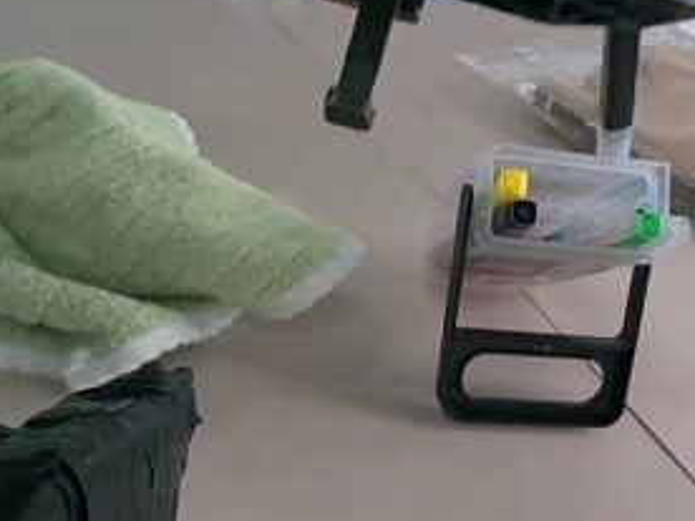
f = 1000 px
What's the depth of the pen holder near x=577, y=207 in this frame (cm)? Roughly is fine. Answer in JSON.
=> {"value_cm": 33}
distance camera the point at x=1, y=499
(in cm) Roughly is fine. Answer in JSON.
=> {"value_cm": 7}
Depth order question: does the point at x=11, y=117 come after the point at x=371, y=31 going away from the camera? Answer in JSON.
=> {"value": true}
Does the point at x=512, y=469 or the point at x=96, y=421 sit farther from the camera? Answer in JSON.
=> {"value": "point at x=512, y=469"}
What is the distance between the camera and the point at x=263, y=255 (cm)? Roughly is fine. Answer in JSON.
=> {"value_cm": 36}
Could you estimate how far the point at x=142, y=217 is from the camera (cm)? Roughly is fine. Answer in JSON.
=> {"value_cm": 37}
